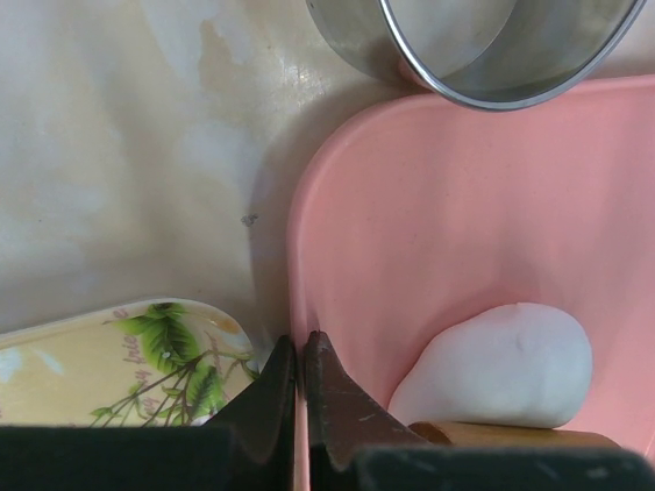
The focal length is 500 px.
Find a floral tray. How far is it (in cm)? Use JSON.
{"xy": [36, 372], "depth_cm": 12.2}
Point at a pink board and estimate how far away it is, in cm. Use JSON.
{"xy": [560, 210], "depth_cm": 17.2}
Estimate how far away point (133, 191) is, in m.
0.116
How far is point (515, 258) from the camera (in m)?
0.173
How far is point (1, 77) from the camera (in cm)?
9.7
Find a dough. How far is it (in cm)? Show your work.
Position in the image: (502, 367)
Edge pixels: (415, 362), (593, 367)
Size in pixels = sqrt((593 - 415)**2 + (367 - 362)**2) = 178 px
Actual size ~ 6.5 cm
Depth = focal length * actual size / size in pixels = 500 * 6.5 / 178 = 18.3 cm
